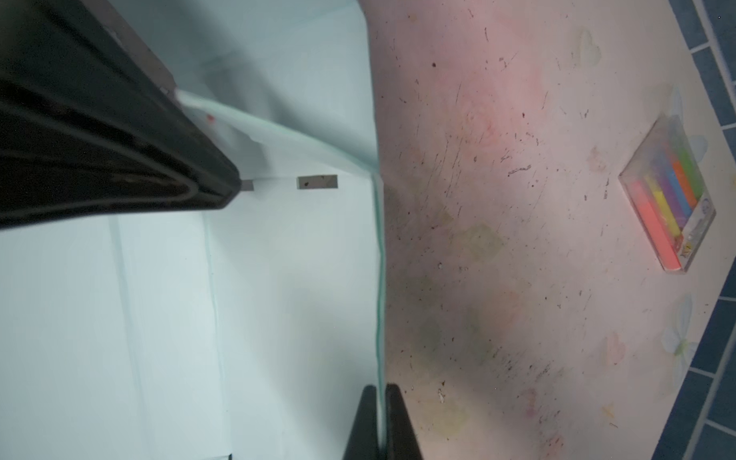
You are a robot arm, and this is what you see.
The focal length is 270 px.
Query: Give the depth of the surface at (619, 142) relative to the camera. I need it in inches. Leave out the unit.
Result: 11.3
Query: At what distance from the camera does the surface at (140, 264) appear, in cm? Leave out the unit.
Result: 13.4
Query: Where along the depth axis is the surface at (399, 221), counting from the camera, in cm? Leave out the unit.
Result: 20.2
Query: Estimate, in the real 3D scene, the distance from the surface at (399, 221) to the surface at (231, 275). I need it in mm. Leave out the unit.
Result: 116
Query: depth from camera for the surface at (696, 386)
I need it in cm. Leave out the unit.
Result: 36.7
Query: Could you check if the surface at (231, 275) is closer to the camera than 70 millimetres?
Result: nope
